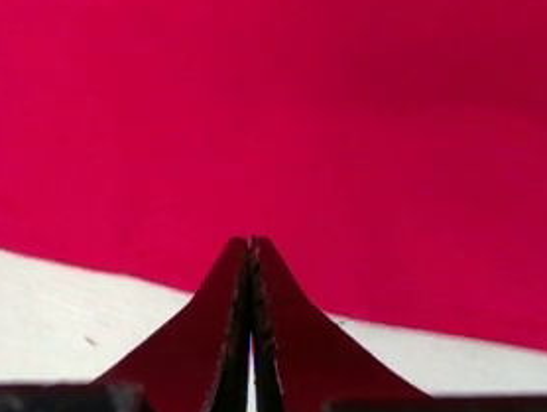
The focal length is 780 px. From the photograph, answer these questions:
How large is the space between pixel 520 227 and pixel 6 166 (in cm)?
15.5

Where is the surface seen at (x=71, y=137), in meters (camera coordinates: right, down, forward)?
(-0.060, -0.021, 0.228)

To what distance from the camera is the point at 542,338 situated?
0.690ft

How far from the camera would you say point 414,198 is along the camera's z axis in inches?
7.90

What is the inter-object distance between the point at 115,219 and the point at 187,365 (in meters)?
0.156

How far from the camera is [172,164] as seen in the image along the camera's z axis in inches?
8.69

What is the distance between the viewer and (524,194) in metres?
0.190

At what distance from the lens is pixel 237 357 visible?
0.093 metres

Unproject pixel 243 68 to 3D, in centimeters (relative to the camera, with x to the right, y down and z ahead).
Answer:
(-0.8, -3.6, 19.8)

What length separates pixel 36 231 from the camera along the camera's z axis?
0.254m

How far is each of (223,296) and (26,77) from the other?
135 mm

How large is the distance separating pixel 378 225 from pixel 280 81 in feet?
0.154

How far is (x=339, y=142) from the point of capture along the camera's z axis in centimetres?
20.0

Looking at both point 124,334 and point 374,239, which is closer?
point 374,239

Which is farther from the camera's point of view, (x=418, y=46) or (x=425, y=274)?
(x=425, y=274)

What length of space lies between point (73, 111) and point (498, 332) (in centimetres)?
13.4

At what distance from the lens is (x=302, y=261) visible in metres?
0.223

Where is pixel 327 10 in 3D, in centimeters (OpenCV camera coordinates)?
(1.3, -4.7, 18.2)

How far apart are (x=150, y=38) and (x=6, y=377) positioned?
164 mm

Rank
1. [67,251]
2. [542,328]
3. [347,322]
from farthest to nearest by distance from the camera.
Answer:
1. [67,251]
2. [347,322]
3. [542,328]

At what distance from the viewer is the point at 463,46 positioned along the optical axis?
0.578 feet

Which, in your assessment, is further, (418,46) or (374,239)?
(374,239)

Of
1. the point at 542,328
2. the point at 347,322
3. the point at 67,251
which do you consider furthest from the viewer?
the point at 67,251
